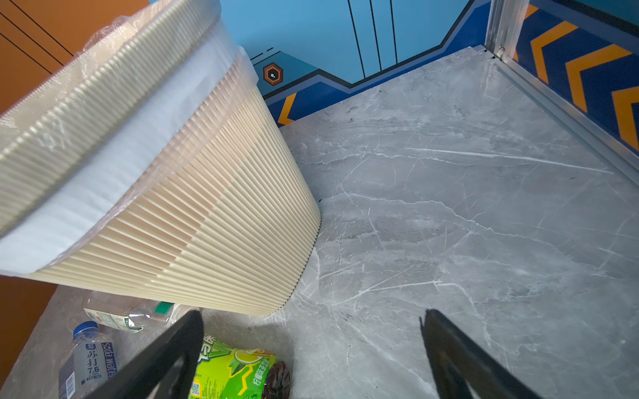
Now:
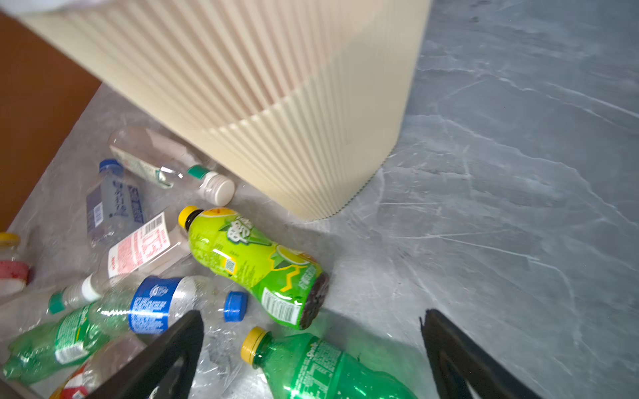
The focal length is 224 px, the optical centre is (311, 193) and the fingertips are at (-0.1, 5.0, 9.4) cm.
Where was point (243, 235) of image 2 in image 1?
[205, 353]
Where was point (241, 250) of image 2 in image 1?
[203, 369]
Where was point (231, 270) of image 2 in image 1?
[197, 393]
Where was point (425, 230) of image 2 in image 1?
[357, 289]
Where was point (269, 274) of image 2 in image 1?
[228, 382]
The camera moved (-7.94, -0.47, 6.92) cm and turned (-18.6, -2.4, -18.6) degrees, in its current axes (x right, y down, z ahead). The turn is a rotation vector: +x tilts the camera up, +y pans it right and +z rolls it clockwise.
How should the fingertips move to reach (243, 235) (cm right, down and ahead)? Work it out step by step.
Match in image 1: (205, 353)
Lens distortion: small
Without the rotation = (205, 353) rotated by (18.6, 2.4, 18.6) degrees = (201, 228)
Shift in x = 201 - 243 = -42 px
Pixels from centre = 201 - 311 = -110 px
Depth = (focal length × move right - pixels from centre × move ahead) / shift = (224 × (-7.94) - (-110) × 6.92) / (-42) = (-1778.56 - (-761.2)) / (-42) = -1017.36 / (-42) = 24.2 cm
Right of the camera ≈ -7.4 cm
Down from the camera ≈ 4.3 cm
From the fingertips = (right, down, depth) - fingertips = (-7.4, 4.3, 24.2) - (-0.1, 5.0, 9.4) = (-7.3, -0.7, 14.8) cm
Would the fingertips close on that exact spot? no
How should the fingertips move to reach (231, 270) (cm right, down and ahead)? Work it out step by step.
Match in image 1: (197, 393)
Lens distortion: small
Without the rotation = (197, 393) rotated by (18.6, 2.4, 18.6) degrees = (190, 253)
Shift in x = 190 - 231 = -41 px
Pixels from centre = 190 - 311 = -121 px
Depth = (focal length × move right - pixels from centre × move ahead) / shift = (224 × (-7.94) - (-121) × 6.92) / (-41) = (-1778.56 - (-837.32)) / (-41) = -941.24 / (-41) = 23.0 cm
Right of the camera ≈ -8.2 cm
Down from the camera ≈ 7.4 cm
From the fingertips = (right, down, depth) - fingertips = (-8.2, 7.4, 23.0) - (-0.1, 5.0, 9.4) = (-8.1, 2.4, 13.6) cm
Would the fingertips close on that exact spot? no
